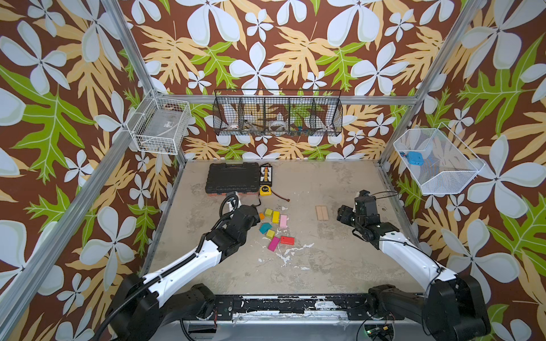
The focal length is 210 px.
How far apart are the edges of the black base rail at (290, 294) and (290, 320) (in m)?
0.08
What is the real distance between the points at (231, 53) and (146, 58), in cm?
34.1
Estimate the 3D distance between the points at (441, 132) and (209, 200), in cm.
104.9
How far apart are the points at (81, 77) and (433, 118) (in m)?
1.25
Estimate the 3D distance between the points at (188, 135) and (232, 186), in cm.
39.2
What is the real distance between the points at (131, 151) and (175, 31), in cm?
47.5
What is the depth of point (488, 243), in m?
0.64
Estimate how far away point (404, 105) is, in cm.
98.9
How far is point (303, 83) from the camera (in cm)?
90.7
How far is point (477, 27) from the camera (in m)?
0.70
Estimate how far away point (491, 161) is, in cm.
63.1
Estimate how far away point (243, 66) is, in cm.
84.7
